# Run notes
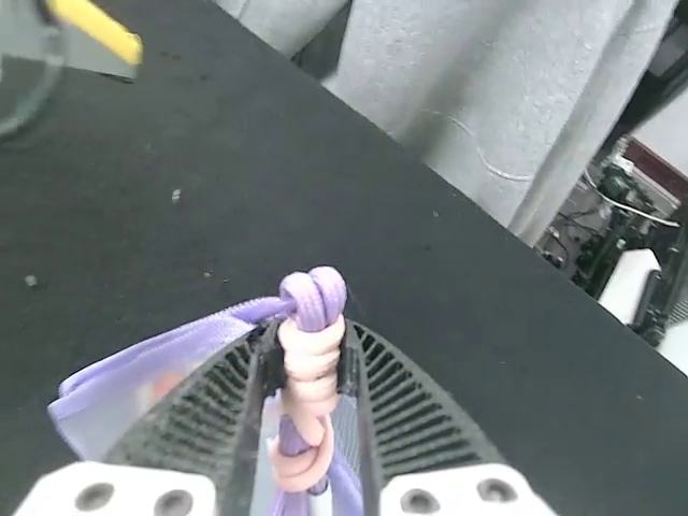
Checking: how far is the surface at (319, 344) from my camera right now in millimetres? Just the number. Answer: 124
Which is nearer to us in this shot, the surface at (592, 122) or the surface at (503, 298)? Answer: surface at (503, 298)
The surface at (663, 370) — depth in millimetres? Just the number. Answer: 421
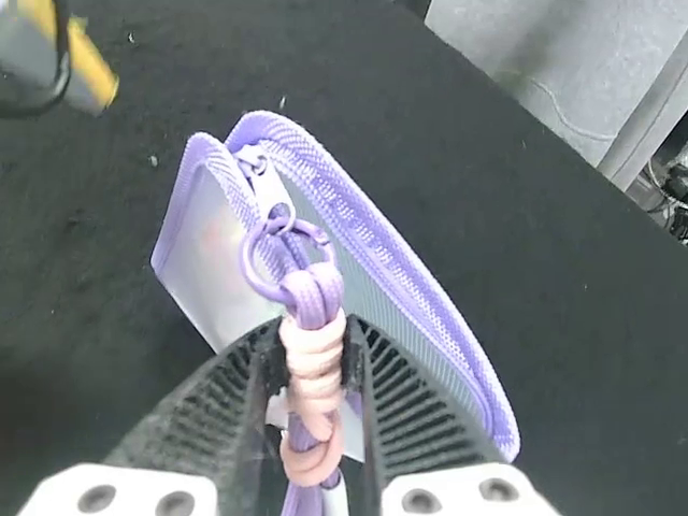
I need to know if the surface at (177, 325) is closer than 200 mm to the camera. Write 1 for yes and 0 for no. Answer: 0
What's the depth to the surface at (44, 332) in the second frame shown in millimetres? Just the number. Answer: 302
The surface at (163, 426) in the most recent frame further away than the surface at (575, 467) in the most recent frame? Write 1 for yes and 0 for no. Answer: 0
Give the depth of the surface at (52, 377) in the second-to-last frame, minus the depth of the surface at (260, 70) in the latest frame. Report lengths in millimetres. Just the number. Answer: -66
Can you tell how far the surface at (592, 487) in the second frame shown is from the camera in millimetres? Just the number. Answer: 323
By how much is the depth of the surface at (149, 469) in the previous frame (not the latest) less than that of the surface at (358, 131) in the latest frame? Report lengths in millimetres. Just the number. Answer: 307
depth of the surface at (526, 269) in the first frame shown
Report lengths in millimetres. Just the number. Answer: 436
